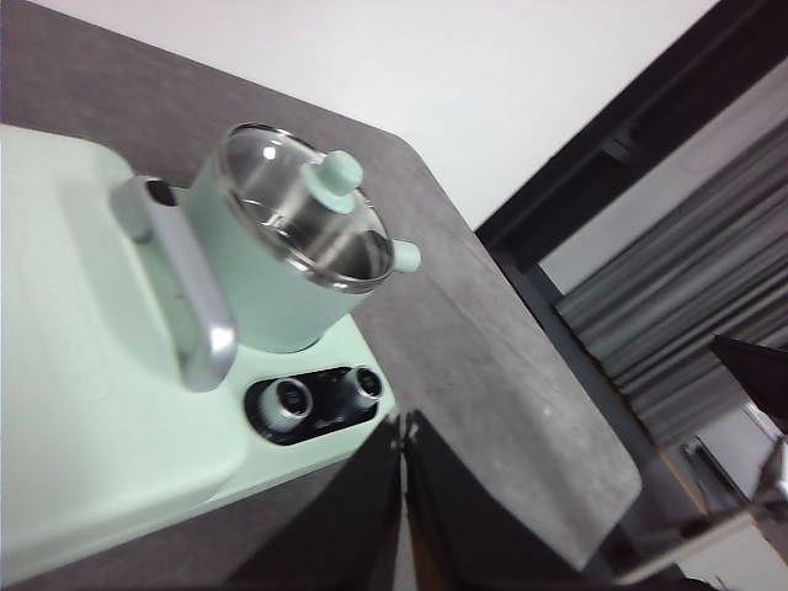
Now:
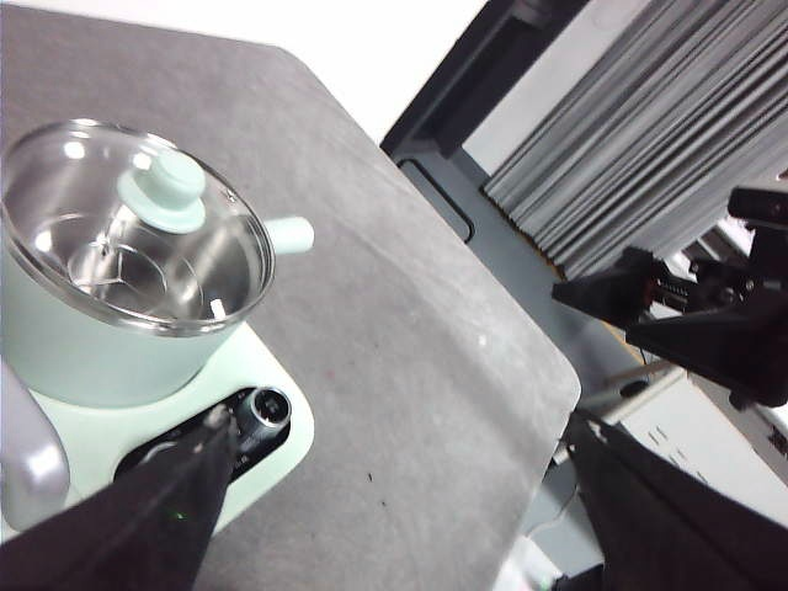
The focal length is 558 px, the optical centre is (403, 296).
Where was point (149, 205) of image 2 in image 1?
[320, 187]
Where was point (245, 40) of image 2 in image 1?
[373, 126]
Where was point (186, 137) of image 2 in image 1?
hidden
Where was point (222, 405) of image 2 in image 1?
[327, 372]
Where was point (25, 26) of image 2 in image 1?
[216, 81]
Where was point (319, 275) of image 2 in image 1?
[408, 313]
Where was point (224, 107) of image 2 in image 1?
hidden
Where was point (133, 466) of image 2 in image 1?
[259, 391]
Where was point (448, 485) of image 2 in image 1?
hidden
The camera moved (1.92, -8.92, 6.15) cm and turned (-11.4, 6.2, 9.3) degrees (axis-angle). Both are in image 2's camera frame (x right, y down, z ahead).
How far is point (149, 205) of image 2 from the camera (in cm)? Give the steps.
Same point in image 1: (320, 187)
Lens distortion: small
With the camera's turn undone = (320, 187) rotated by (11.4, -6.2, -9.3) degrees = (222, 83)
Parallax in y = 83 - 205 = -122 px
Pixels from centre = 83 - 296 = -213 px
Depth = (focal length · move down - pixels from centre · move ahead) / parallax = (558 · (-8.92) - (-213) · 6.15) / (-122) = (-4977.36 - (-1309.95)) / (-122) = -3667.41 / (-122) = 30.1 cm
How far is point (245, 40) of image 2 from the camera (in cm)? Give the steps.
Same point in image 1: (373, 126)
Lens distortion: small
With the camera's turn undone = (373, 126) rotated by (11.4, -6.2, -9.3) degrees = (267, 5)
Parallax in y = 5 - 40 = -35 px
Pixels from centre = 5 - 296 = -291 px
Depth = (focal length · move down - pixels from centre · move ahead) / parallax = (558 · (-8.92) - (-291) · 6.15) / (-35) = (-4977.36 - (-1789.65)) / (-35) = -3187.71 / (-35) = 91.1 cm
